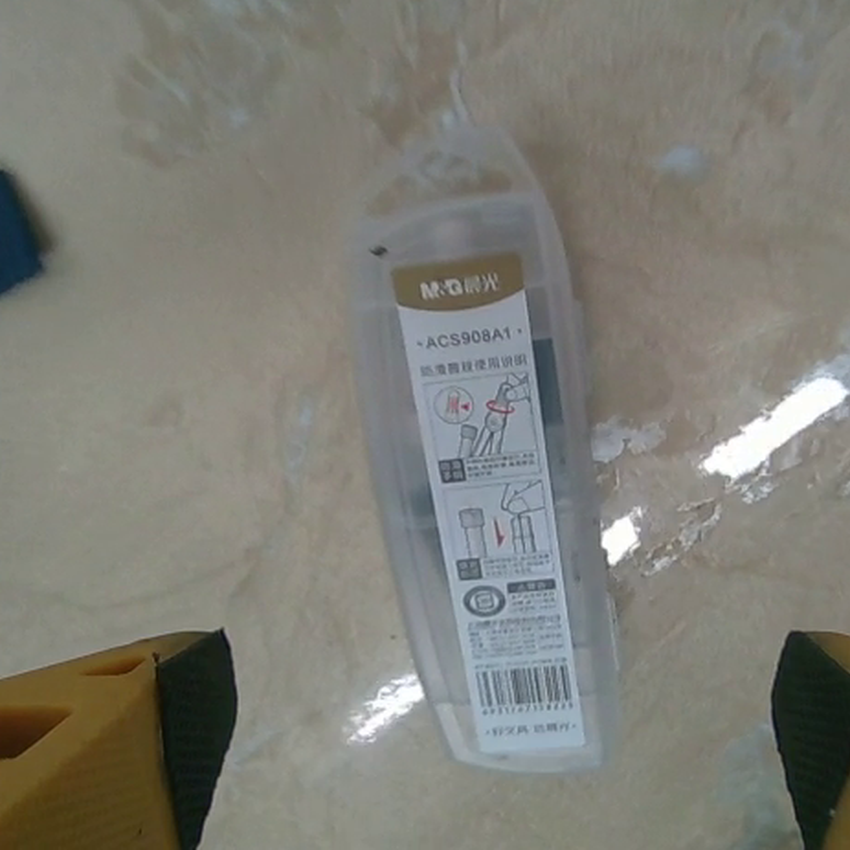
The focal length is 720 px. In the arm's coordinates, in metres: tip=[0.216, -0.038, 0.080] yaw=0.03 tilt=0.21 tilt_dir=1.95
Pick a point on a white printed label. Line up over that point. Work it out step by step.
White printed label: at (487, 522)
Spot straight below the gripper: (530, 512)
Offset right in the picture ≈ -0.009 m
Offset up in the picture ≈ -0.003 m
Picture right, in the arm's axes = (cos(yaw), sin(yaw)) = (cos(0.03), sin(0.03)) = (1.000, 0.030)
Picture up, in the arm's axes = (-sin(yaw), cos(yaw)) = (-0.030, 1.000)
Move = offset right * picture right + offset up * picture up = -0.009 * (1.000, 0.030) + (-0.003) * (-0.030, 1.000) = (-0.009, -0.003) m
Target = tip + move = (0.216, -0.038) + (-0.009, -0.003) = (0.207, -0.041) m
Distance to move = sqrt((-0.009)^2 + (-0.003)^2) = 0.009 m
Lined up before the move (within 0.02 m)? 0.009 < 0.02, so yes
